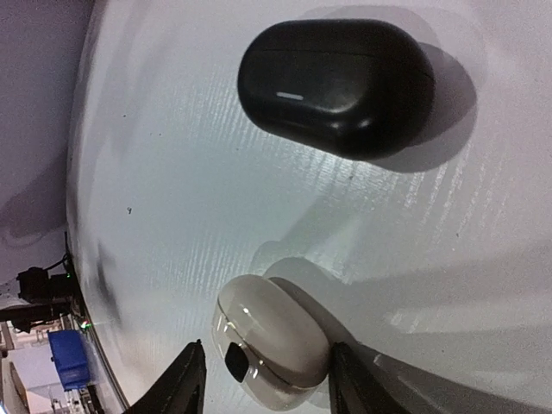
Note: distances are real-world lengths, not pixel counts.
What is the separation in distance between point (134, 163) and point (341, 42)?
20.7 centimetres

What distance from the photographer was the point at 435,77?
67mm

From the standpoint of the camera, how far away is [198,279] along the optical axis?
0.157 m

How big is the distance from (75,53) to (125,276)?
0.706 meters

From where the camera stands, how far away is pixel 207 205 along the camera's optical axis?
0.147 metres

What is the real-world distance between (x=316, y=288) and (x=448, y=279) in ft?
0.152

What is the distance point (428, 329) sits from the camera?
0.072 meters

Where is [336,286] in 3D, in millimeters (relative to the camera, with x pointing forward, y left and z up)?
(95, -23, -26)

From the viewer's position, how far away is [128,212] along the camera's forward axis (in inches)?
9.50

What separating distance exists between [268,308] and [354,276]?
30mm

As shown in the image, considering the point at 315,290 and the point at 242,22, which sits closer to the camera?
the point at 315,290

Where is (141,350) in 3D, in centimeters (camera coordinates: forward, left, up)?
(25.5, 12.8, -14.4)

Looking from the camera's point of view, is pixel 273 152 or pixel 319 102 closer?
pixel 319 102

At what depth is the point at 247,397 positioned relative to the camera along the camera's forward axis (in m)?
0.134

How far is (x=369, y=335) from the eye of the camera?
86 mm

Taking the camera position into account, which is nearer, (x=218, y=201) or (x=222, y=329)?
(x=222, y=329)

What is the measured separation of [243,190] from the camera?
4.95 inches

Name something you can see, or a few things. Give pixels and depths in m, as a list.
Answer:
- white case (272, 337): 0.087 m
- black case (336, 86): 0.065 m
